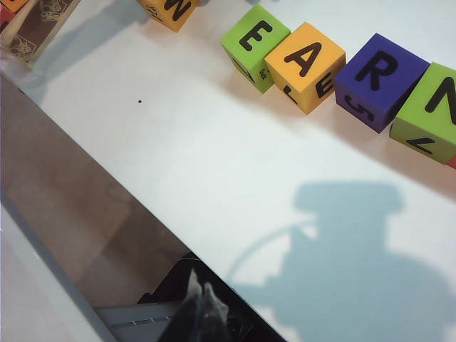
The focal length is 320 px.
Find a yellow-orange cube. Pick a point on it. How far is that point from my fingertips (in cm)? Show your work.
Where the fingertips would meet: pixel (201, 296), depth ≈ 9.6 cm
Yellow-orange cube: pixel (304, 63), depth ≈ 28.2 cm
Forward = object depth - fingertip depth = 28.2 - 9.6 = 18.6 cm
Right of the fingertips ≈ 7.2 cm
Down from the fingertips ≈ -12.9 cm
Straight-line distance = √(forward² + right² + down²) = √(18.6² + 7.2² + (-12.9)²) = 23.8 cm
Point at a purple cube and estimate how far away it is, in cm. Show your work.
Position in the image: (374, 85)
Edges: (350, 62), (405, 99)
Size in the image = √((405 - 350)² + (99 - 62)²) = 66 px
Physical size ≈ 5.3 cm
Depth = focal length × physical size / size in the image = 320 × 5.3 / 66 = 25.7 cm
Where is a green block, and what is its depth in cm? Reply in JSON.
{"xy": [258, 32], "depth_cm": 30.5}
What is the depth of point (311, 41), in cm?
28.4
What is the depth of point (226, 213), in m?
0.33
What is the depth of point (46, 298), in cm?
38.5
